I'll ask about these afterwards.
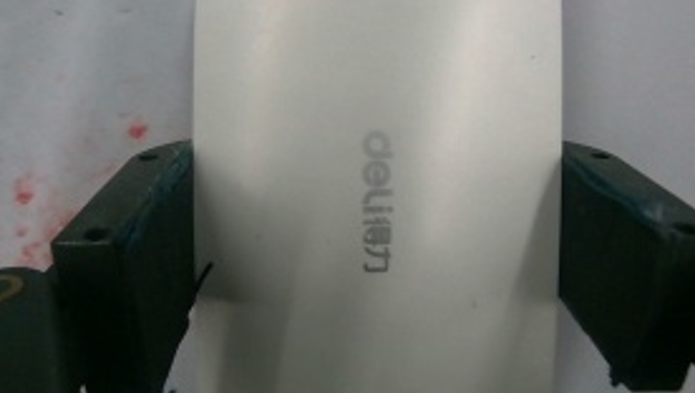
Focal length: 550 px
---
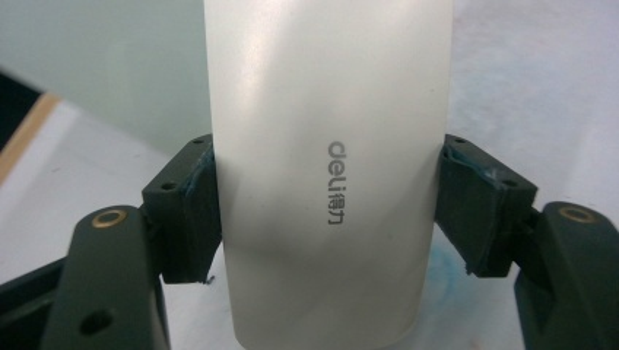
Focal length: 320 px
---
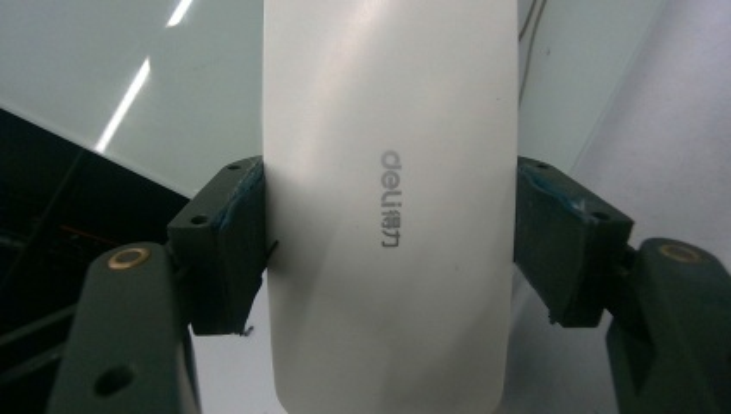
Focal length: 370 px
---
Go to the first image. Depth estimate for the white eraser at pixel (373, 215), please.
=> 9.4 centimeters.
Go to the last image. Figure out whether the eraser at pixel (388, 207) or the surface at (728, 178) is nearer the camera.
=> The eraser at pixel (388, 207).
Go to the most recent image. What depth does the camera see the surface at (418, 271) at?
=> 9.4 centimeters.
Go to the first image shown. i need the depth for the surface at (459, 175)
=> 9.3 centimeters.
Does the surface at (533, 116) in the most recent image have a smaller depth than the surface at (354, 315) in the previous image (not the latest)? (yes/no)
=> No.
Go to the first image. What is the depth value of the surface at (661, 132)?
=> 12.8 centimeters.
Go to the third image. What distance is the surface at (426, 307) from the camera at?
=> 9.5 centimeters.
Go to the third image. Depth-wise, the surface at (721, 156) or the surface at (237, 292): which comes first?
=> The surface at (237, 292).
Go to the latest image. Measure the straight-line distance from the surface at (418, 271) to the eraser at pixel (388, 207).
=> 1.8 centimeters.
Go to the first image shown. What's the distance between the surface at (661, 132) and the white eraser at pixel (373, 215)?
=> 7.9 centimeters.
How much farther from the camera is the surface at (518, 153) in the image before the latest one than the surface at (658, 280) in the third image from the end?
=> 7.9 centimeters.
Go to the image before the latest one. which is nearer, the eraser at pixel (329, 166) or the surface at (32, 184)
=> The eraser at pixel (329, 166).
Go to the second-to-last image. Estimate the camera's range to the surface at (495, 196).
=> 6.9 centimeters.
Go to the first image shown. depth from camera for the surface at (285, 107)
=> 9.6 centimeters.
